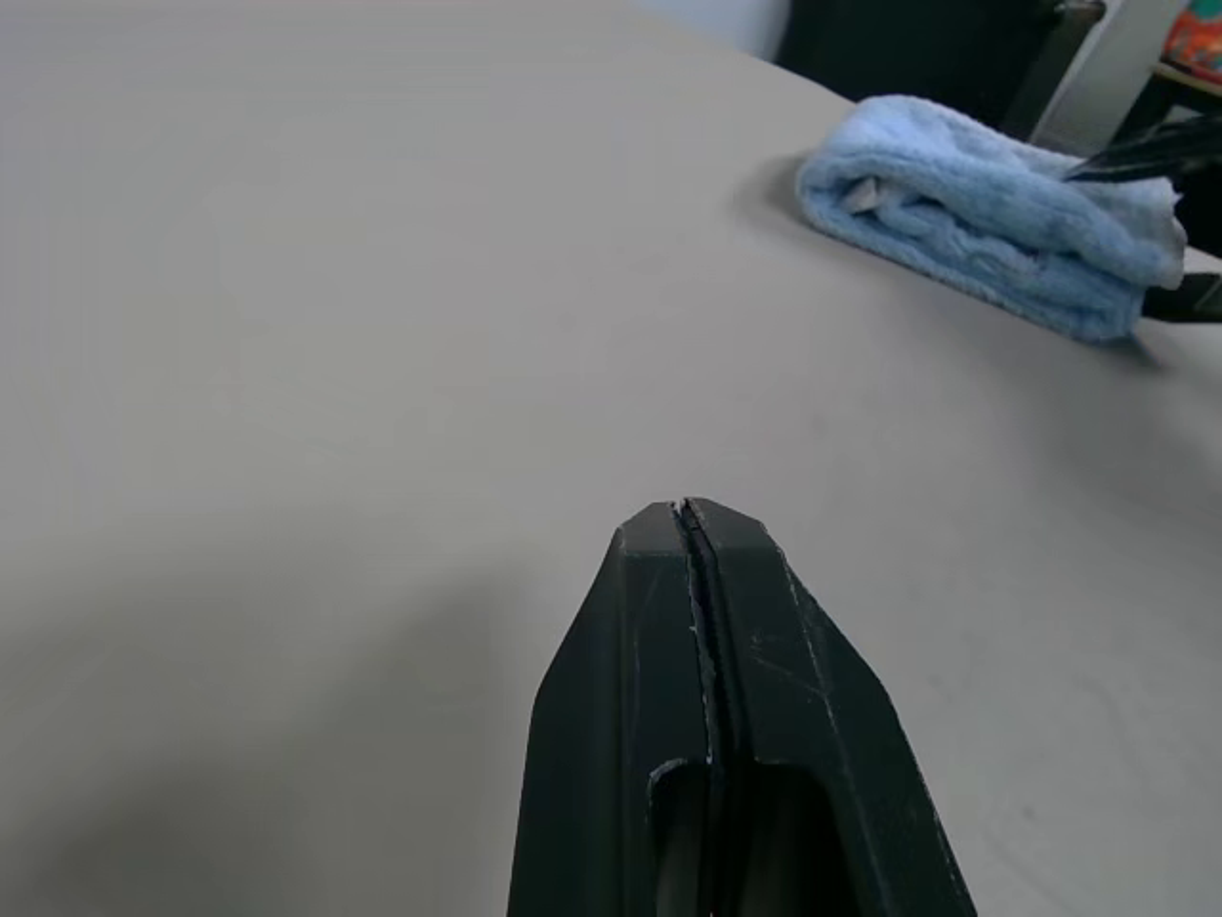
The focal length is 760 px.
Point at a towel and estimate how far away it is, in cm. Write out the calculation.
Position in the image: (991, 201)
Opposite edges: (808, 157), (1180, 278)
Apparent size = sqrt((1180 - 808)^2 + (278 - 157)^2) = 391 px
Actual size: about 16.6 cm
Distance = focal length * actual size / apparent size = 760 * 16.6 / 391 = 32.3 cm
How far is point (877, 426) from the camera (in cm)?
24.6
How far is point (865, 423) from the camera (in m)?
0.25
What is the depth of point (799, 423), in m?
0.23
